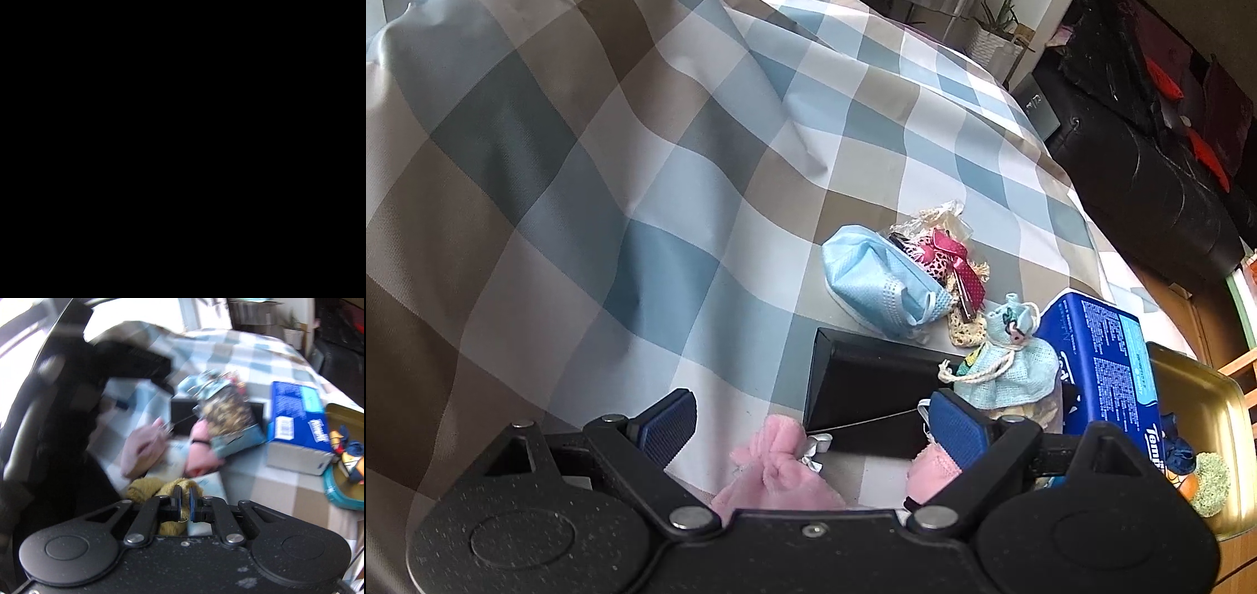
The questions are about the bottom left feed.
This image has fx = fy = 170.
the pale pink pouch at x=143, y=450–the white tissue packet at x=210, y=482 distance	94 mm
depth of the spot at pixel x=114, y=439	323 mm
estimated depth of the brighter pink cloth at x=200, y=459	223 mm
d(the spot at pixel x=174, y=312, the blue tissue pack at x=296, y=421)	1458 mm
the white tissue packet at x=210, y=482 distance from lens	203 mm
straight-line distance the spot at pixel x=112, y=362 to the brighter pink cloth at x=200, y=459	157 mm
